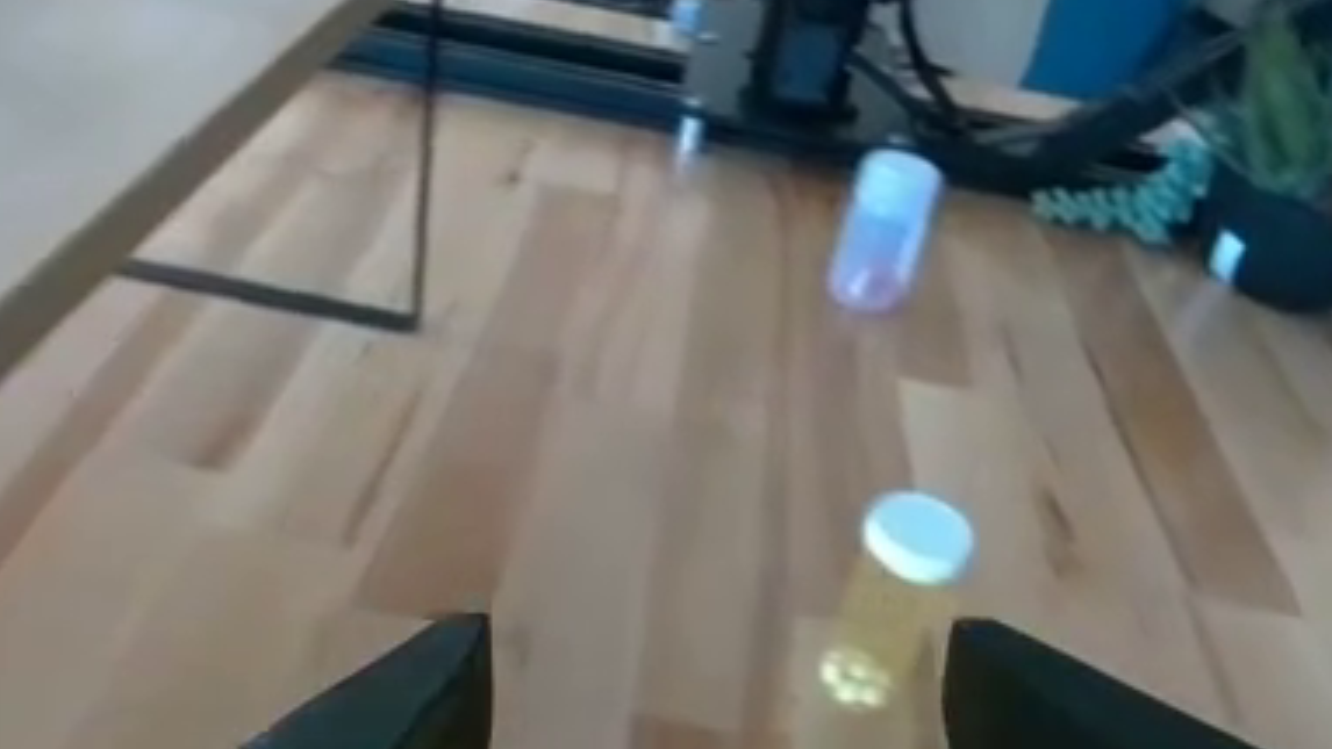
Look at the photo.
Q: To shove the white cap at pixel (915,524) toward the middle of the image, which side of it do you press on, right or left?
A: right
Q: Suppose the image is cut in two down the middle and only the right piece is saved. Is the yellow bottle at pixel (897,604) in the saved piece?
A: yes
